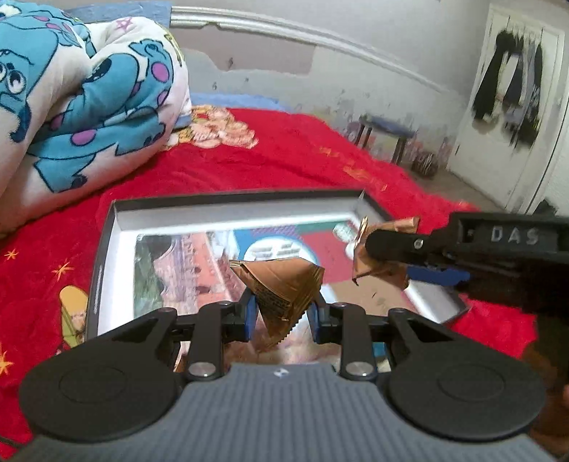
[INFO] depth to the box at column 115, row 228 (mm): 240
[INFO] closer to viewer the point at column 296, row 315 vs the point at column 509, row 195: point at column 296, row 315
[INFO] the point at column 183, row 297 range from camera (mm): 215
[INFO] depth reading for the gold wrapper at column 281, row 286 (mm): 131
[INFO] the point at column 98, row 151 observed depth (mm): 275
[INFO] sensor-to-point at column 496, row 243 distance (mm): 83
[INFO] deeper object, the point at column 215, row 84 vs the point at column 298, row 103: point at column 298, row 103
